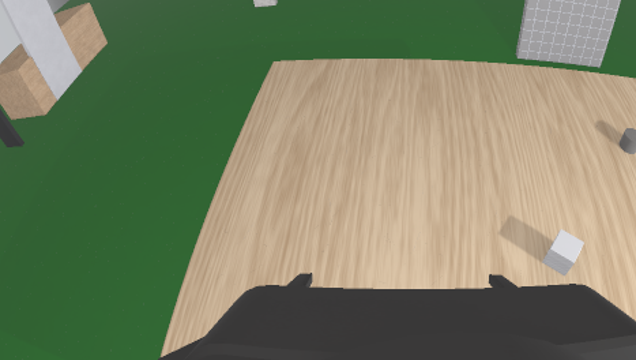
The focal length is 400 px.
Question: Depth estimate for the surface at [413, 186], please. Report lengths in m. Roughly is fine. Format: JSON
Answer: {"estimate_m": 0.46}

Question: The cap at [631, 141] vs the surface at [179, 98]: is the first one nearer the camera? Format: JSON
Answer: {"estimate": true}

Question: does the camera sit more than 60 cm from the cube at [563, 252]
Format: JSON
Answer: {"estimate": false}

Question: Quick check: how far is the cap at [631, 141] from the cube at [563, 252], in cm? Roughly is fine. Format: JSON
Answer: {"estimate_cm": 24}

